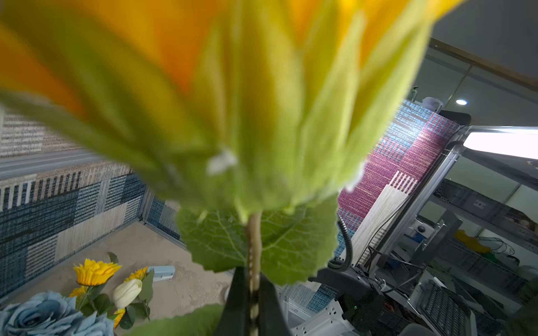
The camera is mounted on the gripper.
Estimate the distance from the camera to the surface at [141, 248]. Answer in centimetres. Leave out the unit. 79.0
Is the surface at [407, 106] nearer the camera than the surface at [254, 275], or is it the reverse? surface at [254, 275]
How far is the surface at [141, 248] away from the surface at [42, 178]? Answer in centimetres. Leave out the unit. 42.7
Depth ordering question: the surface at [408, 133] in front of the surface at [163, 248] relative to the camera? Yes.
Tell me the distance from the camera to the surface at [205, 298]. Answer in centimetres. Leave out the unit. 72.4
